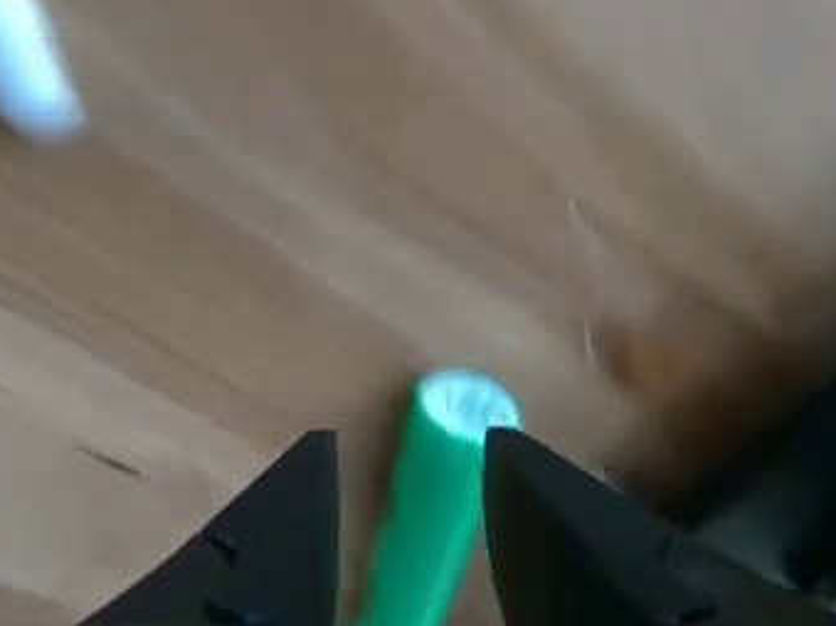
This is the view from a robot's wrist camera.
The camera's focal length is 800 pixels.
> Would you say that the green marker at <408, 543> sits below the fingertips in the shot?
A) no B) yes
B
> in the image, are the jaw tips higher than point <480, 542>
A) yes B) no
A
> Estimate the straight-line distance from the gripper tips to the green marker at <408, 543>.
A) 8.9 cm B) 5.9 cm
B
